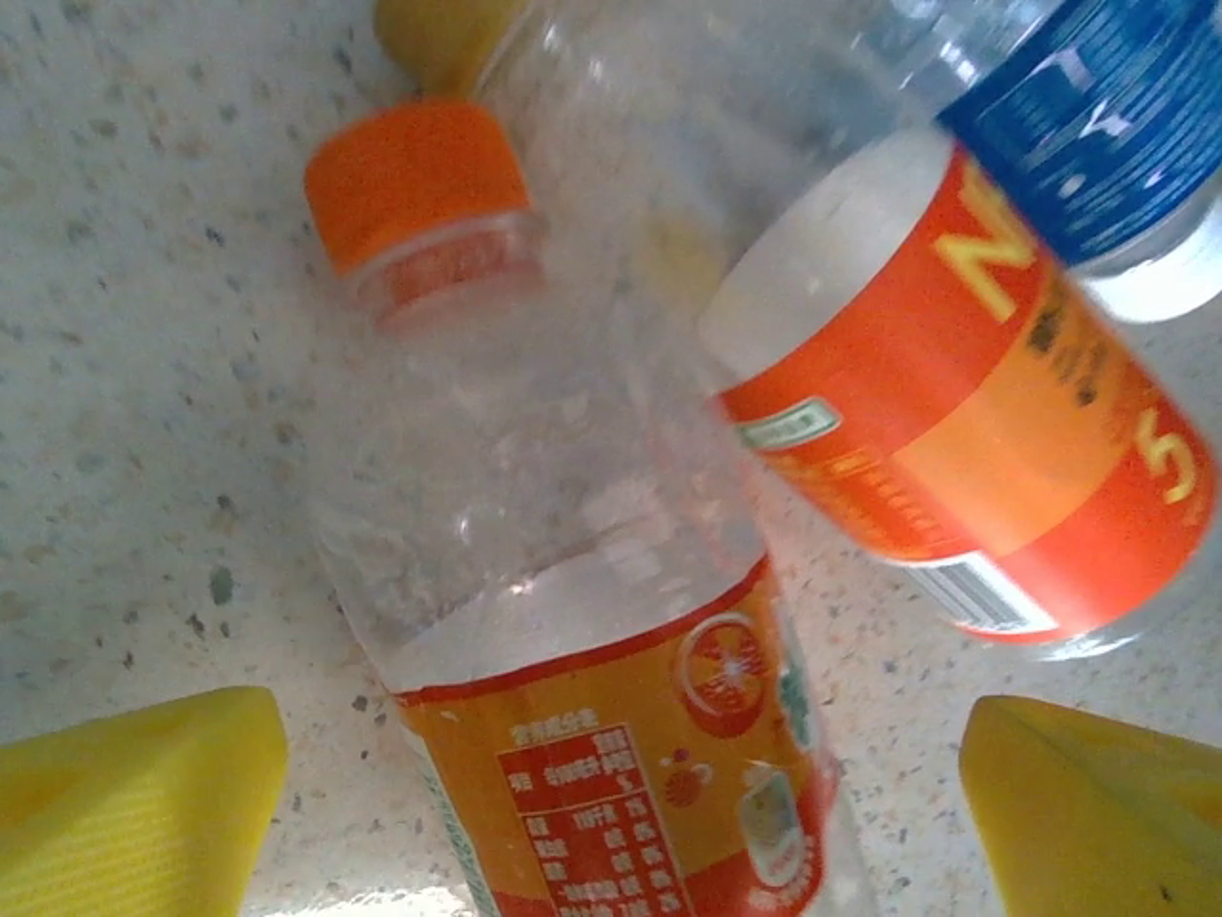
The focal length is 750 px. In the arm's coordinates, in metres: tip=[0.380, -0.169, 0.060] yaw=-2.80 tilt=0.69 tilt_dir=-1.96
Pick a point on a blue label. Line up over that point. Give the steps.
Blue label: at (1096, 123)
Going straight down, the gripper lands at: (620, 730)
Gap right in the picture: about 0.082 m
Gap up in the picture: about 0.090 m
Picture right, in the arm's axes = (cos(yaw), sin(yaw)) = (cos(-2.80), sin(-2.80)) = (-0.942, -0.335)
Picture up, in the arm's axes = (-sin(yaw), cos(yaw)) = (0.335, -0.942)
Move = gap right * picture right + gap up * picture up = 0.082 * (-0.942, -0.335) + 0.090 * (0.335, -0.942) = (-0.047, -0.112) m
New position = tip + move = (0.380, -0.169) + (-0.047, -0.112) = (0.333, -0.281) m
Length of the move = sqrt((-0.047)^2 + (-0.112)^2) = 0.121 m
Already lined up (within 0.02 m)? 0.121 >= 0.02, so no
